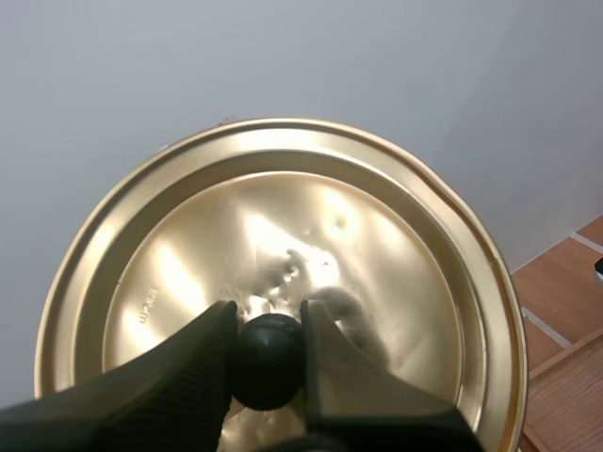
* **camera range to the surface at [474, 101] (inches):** 16.8
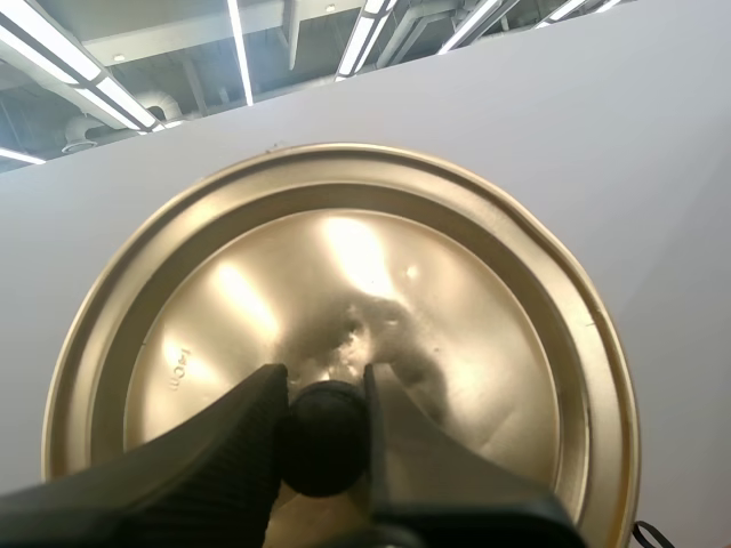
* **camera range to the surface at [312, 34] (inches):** 108.4
